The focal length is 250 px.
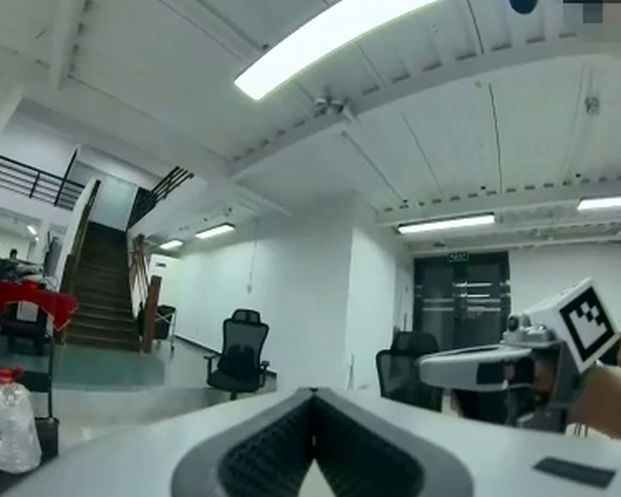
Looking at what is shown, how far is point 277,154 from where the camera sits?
2.34 m

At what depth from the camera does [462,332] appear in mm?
4060

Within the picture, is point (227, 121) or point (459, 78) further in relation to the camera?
point (227, 121)

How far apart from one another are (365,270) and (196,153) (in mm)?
2488

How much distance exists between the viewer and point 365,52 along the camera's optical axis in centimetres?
142.4

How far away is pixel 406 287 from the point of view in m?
4.64

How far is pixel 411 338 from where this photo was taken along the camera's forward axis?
161.7cm

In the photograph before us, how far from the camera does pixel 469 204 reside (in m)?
2.92

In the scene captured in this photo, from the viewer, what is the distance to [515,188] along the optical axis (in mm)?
2510

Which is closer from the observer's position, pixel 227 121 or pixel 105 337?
pixel 227 121

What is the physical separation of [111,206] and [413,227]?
8.94m

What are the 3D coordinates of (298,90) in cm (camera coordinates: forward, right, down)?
(179.7, -9.3, -124.8)

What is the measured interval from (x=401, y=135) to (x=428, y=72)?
0.71 m

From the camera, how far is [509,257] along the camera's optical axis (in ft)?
12.79

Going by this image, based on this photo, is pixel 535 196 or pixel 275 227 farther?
pixel 275 227

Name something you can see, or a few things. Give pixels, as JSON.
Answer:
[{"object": "jug", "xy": [7, 421]}]

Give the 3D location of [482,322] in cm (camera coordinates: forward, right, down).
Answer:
(389.2, 315.6, 131.5)

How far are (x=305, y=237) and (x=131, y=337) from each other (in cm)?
337.8
